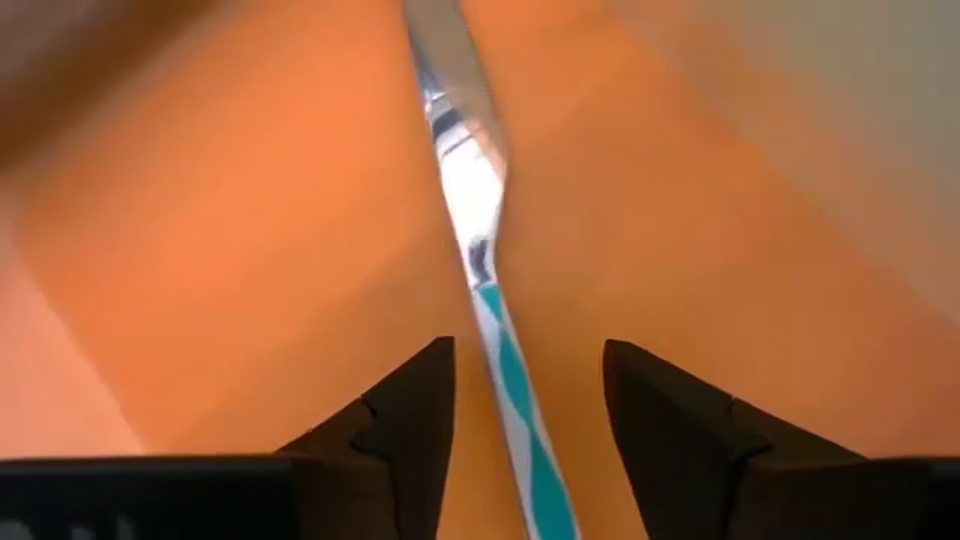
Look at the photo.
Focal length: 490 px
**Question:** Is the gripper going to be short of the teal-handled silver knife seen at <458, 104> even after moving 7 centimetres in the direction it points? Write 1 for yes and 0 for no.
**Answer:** 0

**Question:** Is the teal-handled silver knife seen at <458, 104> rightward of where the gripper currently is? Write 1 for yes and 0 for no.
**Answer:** 0

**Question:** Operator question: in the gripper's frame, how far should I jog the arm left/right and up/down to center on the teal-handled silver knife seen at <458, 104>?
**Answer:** left by 1.7 centimetres, up by 5.4 centimetres

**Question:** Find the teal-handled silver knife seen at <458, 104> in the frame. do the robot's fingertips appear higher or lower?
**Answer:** lower

